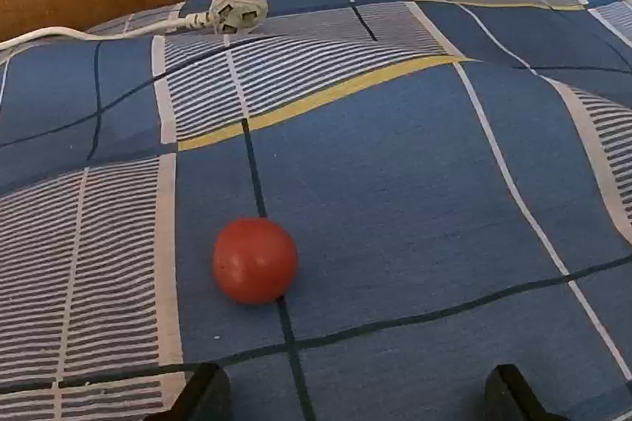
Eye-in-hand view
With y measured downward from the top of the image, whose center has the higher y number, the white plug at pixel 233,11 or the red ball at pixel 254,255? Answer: The red ball.
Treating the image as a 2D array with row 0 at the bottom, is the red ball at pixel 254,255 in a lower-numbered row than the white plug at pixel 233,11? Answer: Yes.
